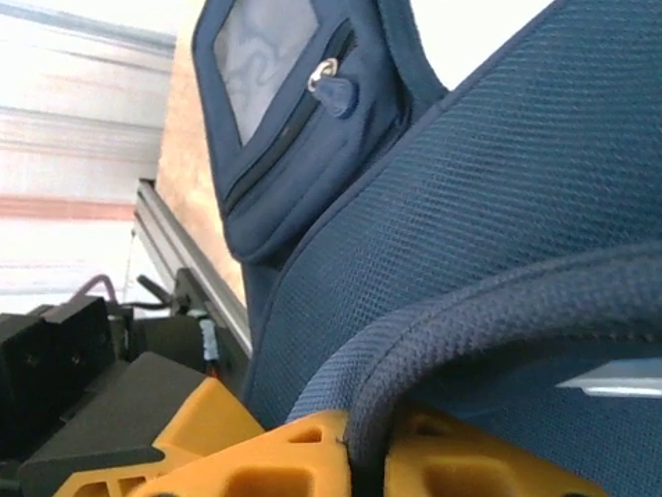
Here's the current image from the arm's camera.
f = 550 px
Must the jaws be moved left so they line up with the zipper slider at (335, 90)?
Yes.
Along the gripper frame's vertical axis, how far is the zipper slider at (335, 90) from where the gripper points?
Up by 1.2 in.
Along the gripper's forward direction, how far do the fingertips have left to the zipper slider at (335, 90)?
5.1 in.
